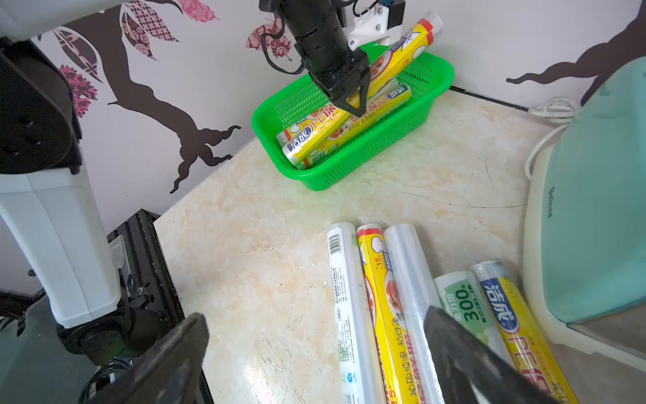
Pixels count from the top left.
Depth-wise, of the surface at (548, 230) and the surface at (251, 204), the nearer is the surface at (548, 230).
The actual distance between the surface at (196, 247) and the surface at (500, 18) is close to 718 mm.
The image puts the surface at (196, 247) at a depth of 473 mm.
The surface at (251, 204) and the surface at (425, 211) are 345 mm apart.
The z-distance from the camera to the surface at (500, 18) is 417 mm.
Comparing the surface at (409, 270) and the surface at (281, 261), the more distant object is the surface at (281, 261).
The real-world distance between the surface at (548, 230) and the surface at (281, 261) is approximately 374 mm.
